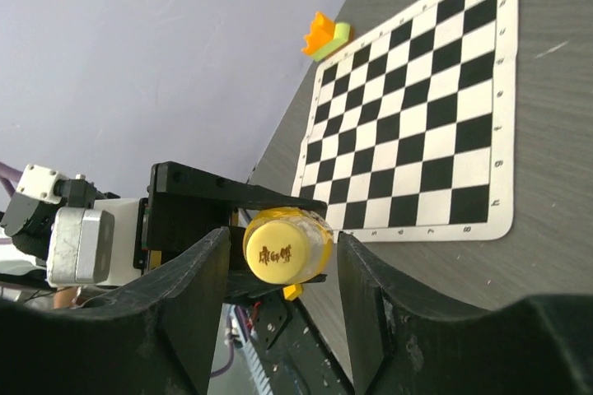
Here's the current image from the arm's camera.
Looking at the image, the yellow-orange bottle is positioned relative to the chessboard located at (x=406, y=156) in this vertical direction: down.
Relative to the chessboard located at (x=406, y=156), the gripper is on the left.
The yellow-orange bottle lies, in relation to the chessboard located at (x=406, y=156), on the left side of it in the image.
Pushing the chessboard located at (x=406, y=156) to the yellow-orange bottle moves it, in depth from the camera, closer
